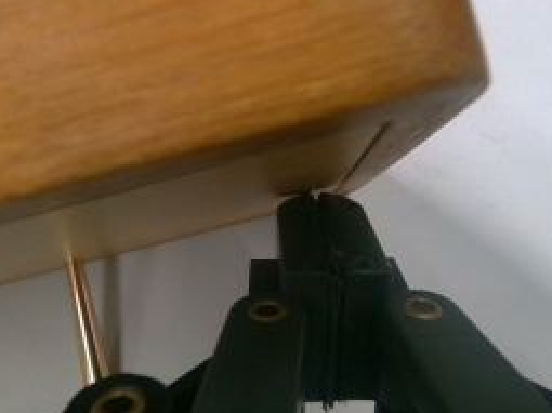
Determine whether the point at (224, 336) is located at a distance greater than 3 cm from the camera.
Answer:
yes
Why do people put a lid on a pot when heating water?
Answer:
A lid keeps heat and steam in, so the water boils sooner.
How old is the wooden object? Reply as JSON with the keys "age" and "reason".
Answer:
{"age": null, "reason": "I can't tell its age from a photo."}
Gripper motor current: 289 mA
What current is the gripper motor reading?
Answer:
289 mA
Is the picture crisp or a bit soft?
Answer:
A bit soft and grainy
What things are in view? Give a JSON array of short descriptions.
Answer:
["brown wooden object", "thin shiny metal rod", "black gripper", "pale surface"]
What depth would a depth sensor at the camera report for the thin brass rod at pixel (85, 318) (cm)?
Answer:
around 14.9 cm
